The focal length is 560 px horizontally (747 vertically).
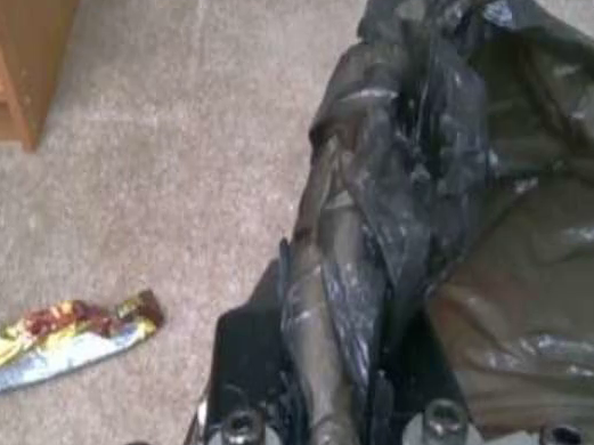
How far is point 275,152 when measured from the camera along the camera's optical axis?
26.56 inches

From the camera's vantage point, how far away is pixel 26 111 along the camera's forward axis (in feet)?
2.10

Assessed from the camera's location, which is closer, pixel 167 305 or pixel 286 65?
pixel 167 305

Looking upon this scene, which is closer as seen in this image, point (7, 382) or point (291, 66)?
point (7, 382)

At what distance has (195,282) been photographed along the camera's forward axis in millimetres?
578

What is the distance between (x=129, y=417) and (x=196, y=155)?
0.26 m

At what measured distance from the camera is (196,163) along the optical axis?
662 mm

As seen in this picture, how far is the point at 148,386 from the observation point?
0.52 m

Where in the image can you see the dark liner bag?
(562,237)

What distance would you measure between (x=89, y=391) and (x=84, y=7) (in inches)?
18.69

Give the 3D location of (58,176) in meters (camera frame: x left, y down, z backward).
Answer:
(0.284, -0.041, -0.645)

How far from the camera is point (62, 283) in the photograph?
0.57 m

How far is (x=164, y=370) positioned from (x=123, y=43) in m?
0.40

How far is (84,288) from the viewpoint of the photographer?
1.867ft

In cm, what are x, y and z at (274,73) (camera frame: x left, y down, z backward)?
(3.3, -14.6, -74.5)

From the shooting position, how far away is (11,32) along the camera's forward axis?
602 millimetres

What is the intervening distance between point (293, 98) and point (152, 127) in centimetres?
18.1

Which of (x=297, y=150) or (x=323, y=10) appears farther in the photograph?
(x=323, y=10)
